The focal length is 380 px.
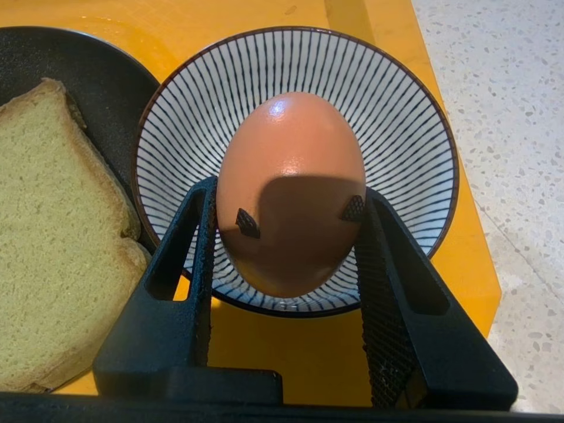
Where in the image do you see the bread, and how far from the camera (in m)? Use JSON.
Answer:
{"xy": [2, 234], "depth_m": 0.158}

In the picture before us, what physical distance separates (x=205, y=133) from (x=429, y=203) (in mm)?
97

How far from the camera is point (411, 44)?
200 millimetres

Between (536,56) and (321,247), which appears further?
(536,56)

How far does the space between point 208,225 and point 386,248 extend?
0.05 m

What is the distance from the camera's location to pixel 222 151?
0.18 metres

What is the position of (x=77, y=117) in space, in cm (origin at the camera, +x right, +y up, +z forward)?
(-10.6, 4.8, 18.7)

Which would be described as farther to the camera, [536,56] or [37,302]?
[536,56]

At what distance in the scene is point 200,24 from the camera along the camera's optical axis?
0.772ft

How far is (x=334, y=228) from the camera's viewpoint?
10.7 cm

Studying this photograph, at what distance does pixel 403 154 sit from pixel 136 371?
13.5cm

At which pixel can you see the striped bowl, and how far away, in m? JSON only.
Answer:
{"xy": [400, 117], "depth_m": 0.159}

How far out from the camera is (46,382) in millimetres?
138

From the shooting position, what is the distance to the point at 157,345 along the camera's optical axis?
0.07 meters

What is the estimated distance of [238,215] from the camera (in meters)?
0.10

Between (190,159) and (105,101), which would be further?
(105,101)

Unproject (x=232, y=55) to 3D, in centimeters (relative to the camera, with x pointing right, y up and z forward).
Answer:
(-2.1, 6.4, 15.5)

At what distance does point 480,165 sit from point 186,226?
174 mm

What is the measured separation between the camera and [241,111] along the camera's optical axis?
174mm

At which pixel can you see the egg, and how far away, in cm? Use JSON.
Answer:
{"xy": [289, 188], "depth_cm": 9.6}
